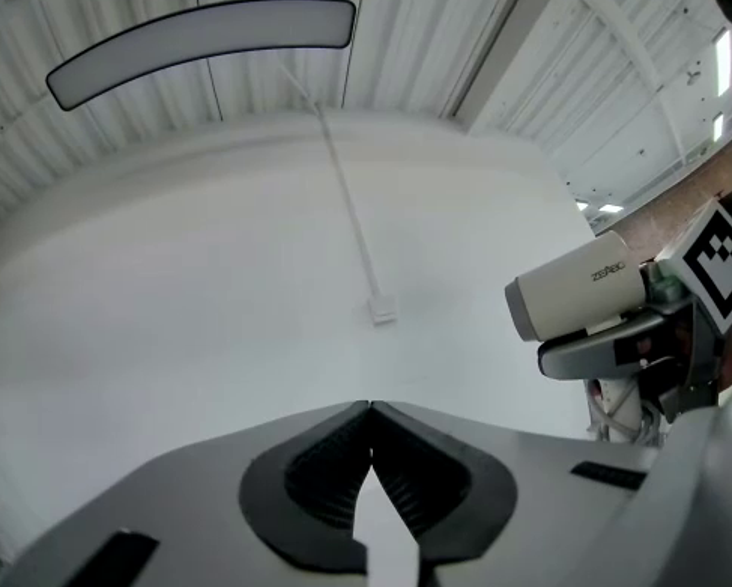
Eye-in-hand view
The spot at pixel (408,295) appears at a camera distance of 0.76 meters.
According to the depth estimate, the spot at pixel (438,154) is 1.05 meters from the camera.
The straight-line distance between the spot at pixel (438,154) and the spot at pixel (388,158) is 0.31 meters.
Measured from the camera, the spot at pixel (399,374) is 0.67 meters away.
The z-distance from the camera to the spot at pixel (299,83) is 0.87 meters.
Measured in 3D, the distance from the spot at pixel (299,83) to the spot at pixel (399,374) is 1.38 meters.
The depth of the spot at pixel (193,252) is 0.68 meters.
